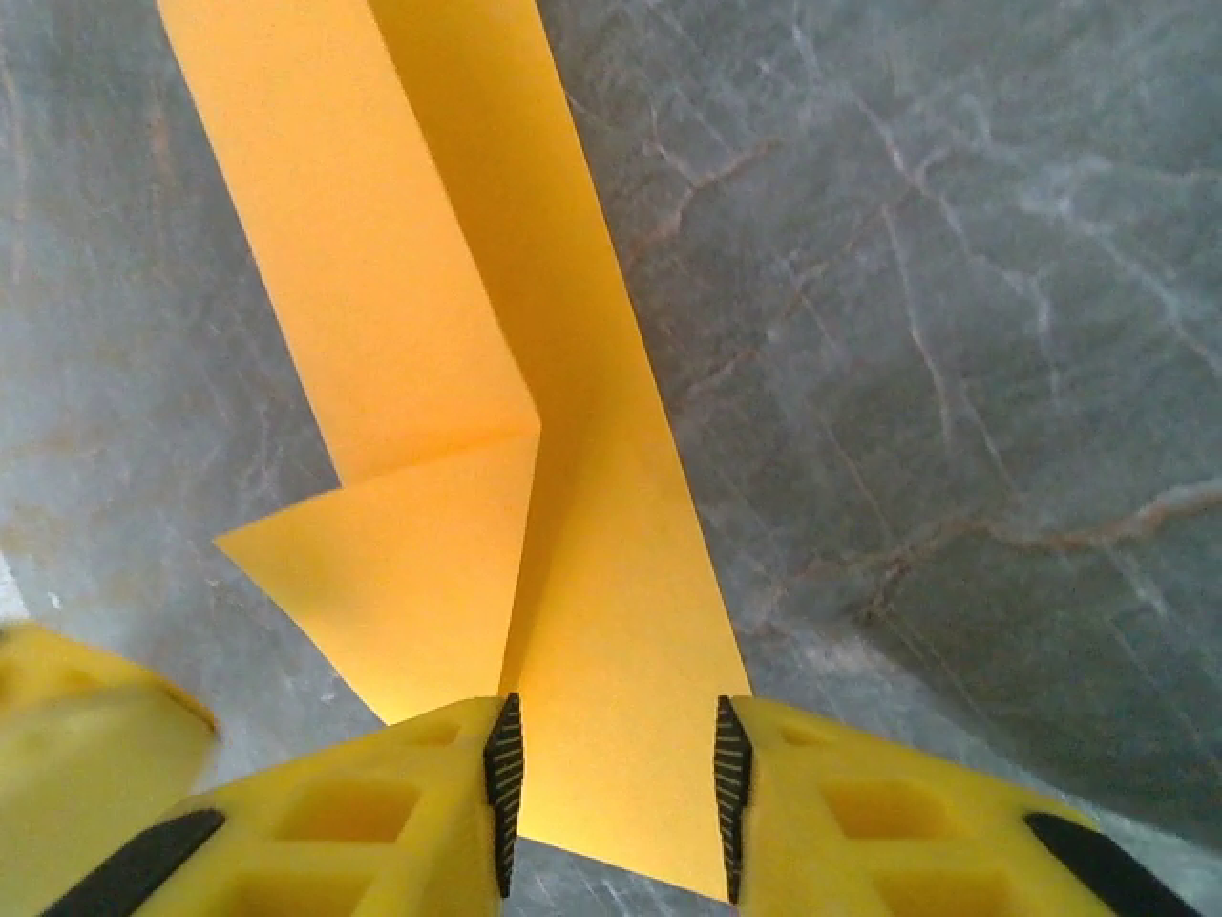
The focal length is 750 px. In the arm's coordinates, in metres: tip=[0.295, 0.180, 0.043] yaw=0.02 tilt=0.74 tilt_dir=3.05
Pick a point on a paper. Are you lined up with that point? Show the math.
Paper: at (396, 144)
Where the gripper would land, going straight down: (742, 637)
Error right in the picture ≈ -0.072 m
Error up in the picture ≈ 0.069 m
Picture right, in the arm's axes = (cos(yaw), sin(yaw)) = (cos(0.02), sin(0.02)) = (1.000, 0.020)
Picture up, in the arm's axes = (-sin(yaw), cos(yaw)) = (-0.020, 1.000)
Move = error right · picture right + error up · picture up = -0.072 · (1.000, 0.020) + 0.069 · (-0.020, 1.000) = (-0.073, 0.068) m
Target = tip + move = (0.295, 0.180) + (-0.073, 0.068) = (0.222, 0.248) m
Length of the move = √((-0.073)² + 0.068²) = 0.100 m
Lined up (within 0.02 m)? 0.100 ≥ 0.02, so no
